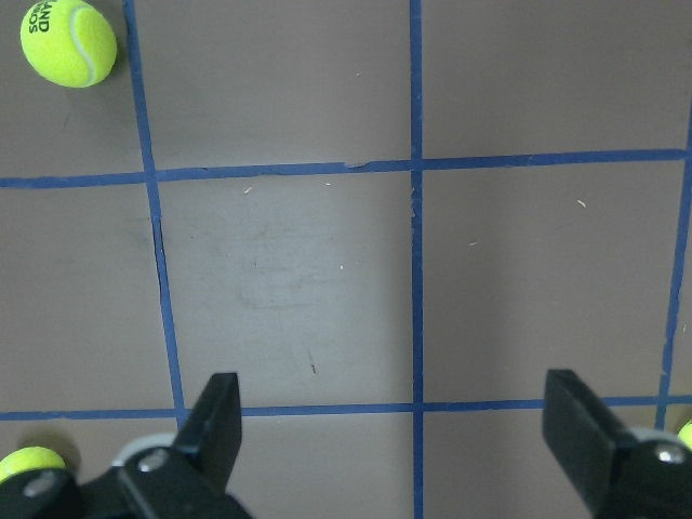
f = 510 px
Camera distance of point (341, 456), in cm?
Somewhere near 51.7 centimeters.
Camera distance of point (673, 285), in cm?
Somewhere near 46.8 centimeters.
Camera distance of point (13, 236), in cm?
Somewhere near 47.0 centimeters.
Camera distance of point (649, 40), in cm?
Somewhere near 41.9 centimeters.
Camera distance of point (431, 222), in cm?
Somewhere near 45.9 centimeters.
Camera distance of point (664, 375), in cm?
Somewhere near 48.9 centimeters.
Work out how far point (258, 285) is from the camera's viewpoint. Measure in cm.
The camera is 47.7 centimeters from point (258, 285).
